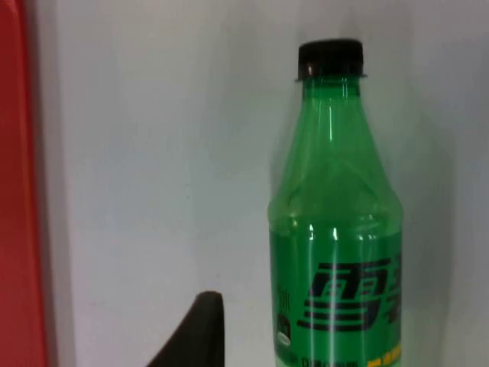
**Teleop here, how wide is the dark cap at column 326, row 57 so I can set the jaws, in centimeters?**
About 1.5 centimeters, judging by the image.

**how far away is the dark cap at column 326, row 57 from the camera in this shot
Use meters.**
I'd estimate 0.206 meters.

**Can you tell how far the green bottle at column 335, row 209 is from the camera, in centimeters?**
Close to 19.6 centimeters.

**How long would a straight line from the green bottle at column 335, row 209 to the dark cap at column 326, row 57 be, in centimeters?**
Looks like 6.7 centimeters.

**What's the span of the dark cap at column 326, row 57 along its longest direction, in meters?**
0.028 meters end to end.

